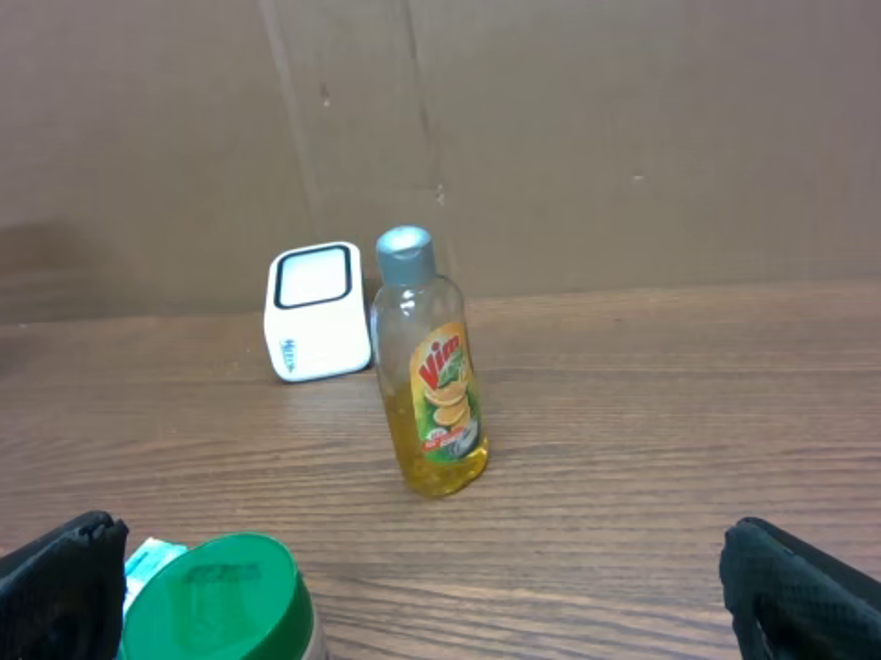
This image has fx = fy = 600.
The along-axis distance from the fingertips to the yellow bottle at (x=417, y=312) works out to 9.1 inches.
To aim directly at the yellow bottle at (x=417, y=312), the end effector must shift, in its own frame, down.
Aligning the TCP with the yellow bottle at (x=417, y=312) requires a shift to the left.
